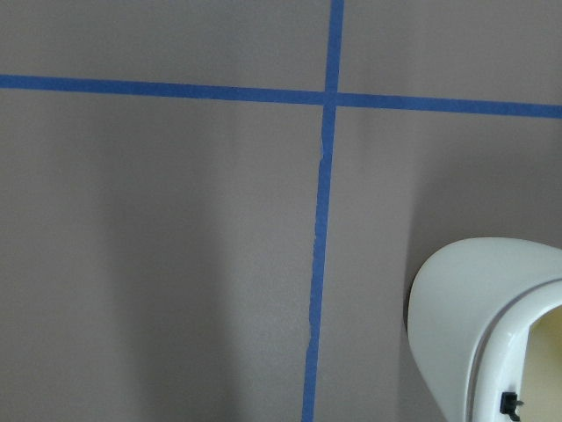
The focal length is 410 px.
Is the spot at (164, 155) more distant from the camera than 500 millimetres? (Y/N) N.
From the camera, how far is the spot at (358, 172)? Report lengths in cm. 32.1
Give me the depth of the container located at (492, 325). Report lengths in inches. 8.1
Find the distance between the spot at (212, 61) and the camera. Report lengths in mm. 306
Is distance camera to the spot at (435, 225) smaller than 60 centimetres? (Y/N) Y.
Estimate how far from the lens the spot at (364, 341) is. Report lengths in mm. 342
